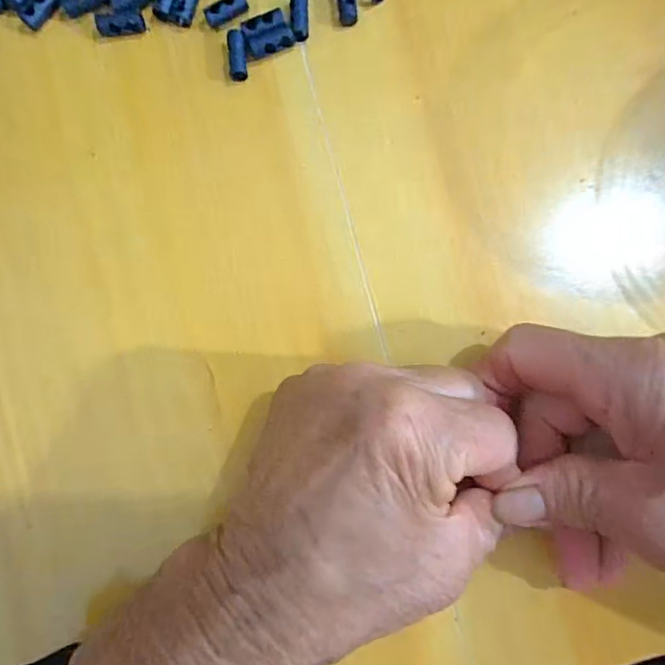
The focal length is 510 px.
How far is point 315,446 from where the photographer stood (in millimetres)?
145

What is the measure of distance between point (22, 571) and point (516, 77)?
0.928 ft

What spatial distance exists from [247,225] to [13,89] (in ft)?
0.368

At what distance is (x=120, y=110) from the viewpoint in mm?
219

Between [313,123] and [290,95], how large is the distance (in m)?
0.015

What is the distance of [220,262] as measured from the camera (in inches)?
8.21

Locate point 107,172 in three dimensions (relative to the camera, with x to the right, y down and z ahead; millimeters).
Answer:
(-91, -65, 216)

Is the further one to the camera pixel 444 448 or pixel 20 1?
pixel 20 1

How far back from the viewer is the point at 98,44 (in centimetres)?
22.0

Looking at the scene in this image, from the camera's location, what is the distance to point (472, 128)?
212 mm

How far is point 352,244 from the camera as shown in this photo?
21.0 centimetres

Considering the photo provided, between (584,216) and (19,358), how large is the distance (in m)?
0.240

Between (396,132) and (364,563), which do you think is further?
(396,132)

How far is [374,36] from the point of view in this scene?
0.217 m

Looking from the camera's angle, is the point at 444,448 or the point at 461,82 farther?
the point at 461,82

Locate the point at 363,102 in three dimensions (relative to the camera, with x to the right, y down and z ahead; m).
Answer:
(0.014, -0.096, 0.214)

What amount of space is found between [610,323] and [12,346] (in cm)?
24.5

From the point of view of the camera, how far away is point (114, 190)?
214mm

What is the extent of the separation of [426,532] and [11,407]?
169 mm

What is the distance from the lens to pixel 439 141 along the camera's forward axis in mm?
212

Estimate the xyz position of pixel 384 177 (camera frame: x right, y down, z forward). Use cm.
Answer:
(2.2, -6.4, 21.1)
